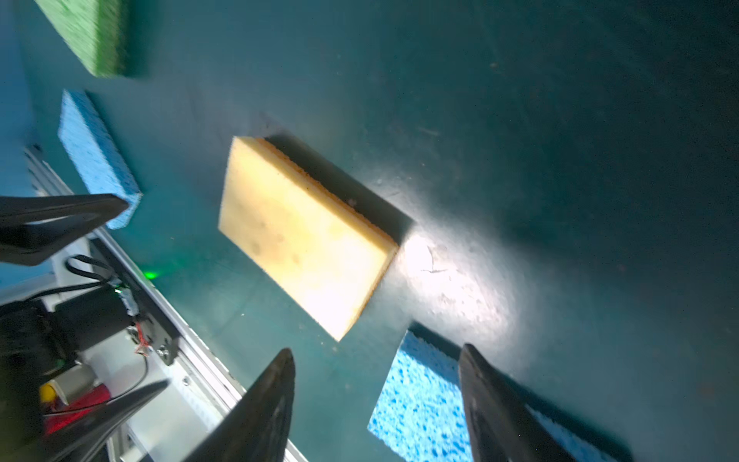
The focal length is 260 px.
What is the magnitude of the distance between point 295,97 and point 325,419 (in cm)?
24.4

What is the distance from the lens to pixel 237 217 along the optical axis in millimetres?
159

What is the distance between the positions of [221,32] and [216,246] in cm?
15.9

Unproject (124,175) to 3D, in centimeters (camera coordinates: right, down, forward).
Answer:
(-25.7, -3.6, 26.9)

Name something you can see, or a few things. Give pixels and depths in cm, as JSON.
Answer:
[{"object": "blue sponge", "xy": [420, 399], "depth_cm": 14.9}]

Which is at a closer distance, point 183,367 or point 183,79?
point 183,79

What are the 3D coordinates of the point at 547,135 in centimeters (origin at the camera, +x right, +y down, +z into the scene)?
(7.0, -2.9, 10.3)

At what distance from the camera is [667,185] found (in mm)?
91

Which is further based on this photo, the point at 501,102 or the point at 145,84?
the point at 145,84

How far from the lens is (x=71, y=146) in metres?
0.297

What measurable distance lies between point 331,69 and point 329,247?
0.087 meters

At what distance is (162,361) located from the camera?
370 millimetres

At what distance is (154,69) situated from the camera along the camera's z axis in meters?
0.210

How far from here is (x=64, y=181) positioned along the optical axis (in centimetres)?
38.3

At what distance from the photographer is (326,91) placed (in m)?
0.143

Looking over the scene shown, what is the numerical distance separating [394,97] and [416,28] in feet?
0.091

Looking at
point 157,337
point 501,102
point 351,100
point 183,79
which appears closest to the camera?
point 501,102

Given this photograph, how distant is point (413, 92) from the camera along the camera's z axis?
0.401ft
